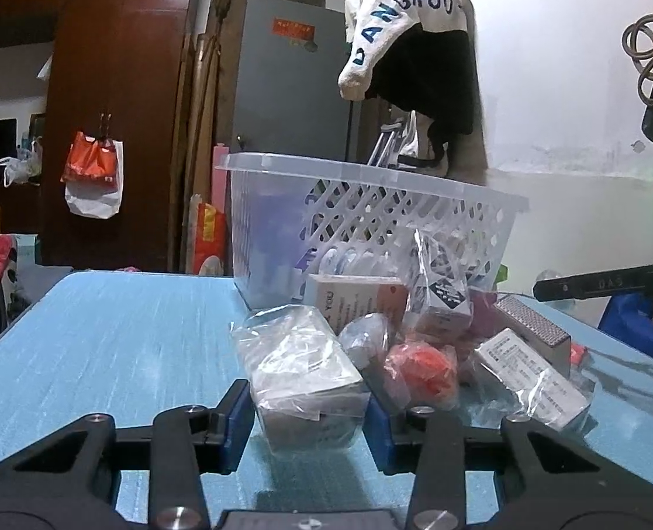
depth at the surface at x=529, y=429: 8.7 centimetres
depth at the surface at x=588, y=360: 33.9 centimetres
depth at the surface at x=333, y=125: 270.7 centimetres
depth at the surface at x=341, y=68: 263.0 centimetres
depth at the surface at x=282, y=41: 248.1 centimetres
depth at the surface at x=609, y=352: 36.6 centimetres
